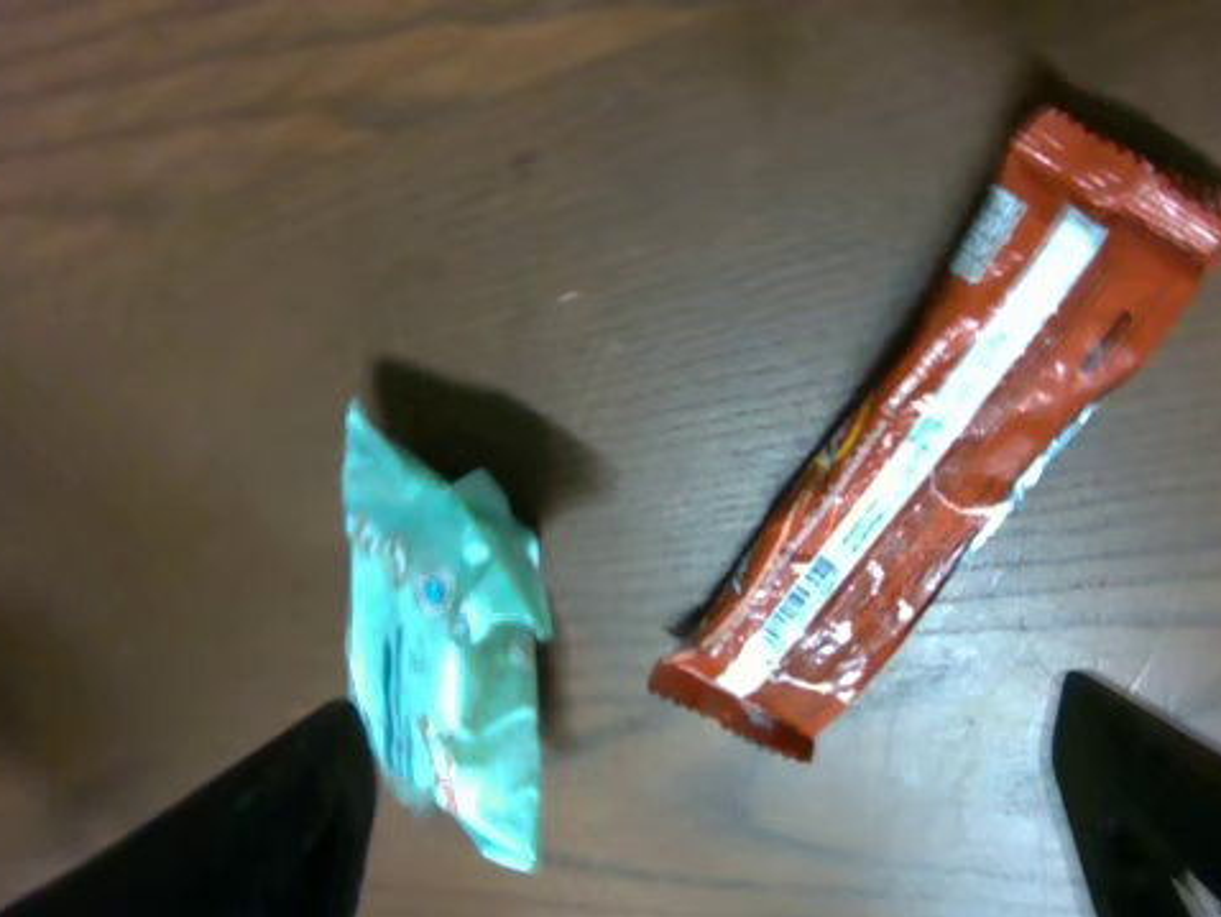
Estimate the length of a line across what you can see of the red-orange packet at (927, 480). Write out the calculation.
Physical size ≈ 17.5 cm
Edge pixels: (752, 740), (1143, 162)
Size in the image = √((1143 − 752)² + (740 − 162)²) = 698 px
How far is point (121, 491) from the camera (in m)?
0.28
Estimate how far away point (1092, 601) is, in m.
0.21
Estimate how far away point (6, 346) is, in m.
0.26
